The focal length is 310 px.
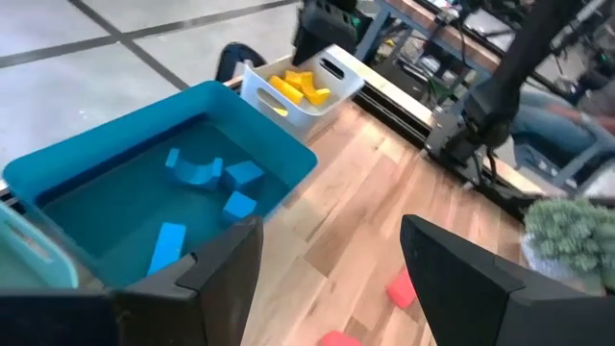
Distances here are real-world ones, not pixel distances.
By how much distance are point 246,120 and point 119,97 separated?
138.9 cm

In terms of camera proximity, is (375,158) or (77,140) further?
(375,158)

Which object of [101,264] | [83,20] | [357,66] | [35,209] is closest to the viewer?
[35,209]

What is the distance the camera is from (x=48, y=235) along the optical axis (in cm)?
26.1

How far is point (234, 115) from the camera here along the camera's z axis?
1.423 feet

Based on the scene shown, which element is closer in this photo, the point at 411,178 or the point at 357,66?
the point at 411,178

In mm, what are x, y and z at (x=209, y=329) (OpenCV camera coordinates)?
(-20, 31, 62)

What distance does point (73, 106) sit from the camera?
4.473 feet

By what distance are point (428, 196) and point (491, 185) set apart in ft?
0.526

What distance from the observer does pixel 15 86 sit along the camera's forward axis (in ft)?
4.312

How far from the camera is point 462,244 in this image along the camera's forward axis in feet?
0.264

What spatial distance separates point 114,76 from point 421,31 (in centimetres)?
156.5

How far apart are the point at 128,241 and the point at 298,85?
37.8 cm

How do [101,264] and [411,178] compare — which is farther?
[411,178]

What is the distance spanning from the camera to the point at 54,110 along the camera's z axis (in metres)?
1.315

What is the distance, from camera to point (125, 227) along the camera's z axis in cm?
31.4

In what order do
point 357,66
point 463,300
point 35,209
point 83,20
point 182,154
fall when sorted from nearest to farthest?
1. point 463,300
2. point 35,209
3. point 182,154
4. point 357,66
5. point 83,20

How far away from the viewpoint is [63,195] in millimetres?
308

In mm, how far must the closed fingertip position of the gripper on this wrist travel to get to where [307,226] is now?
304

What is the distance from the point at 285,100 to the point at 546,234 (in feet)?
1.462

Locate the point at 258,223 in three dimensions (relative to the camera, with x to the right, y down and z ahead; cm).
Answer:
(-1.6, 1.5, 9.7)

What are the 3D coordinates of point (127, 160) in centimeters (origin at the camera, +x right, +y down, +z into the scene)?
(-21.2, -1.7, 36.0)

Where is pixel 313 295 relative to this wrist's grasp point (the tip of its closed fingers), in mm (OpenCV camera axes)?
(-6, 114, 237)

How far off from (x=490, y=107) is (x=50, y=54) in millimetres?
1903

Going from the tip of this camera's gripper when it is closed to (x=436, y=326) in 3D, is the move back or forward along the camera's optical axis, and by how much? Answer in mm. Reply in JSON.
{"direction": "back", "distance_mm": 26}

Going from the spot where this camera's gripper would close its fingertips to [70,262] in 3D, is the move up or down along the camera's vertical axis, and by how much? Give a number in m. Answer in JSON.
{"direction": "down", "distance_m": 0.040}

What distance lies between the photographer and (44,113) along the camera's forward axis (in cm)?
129.0
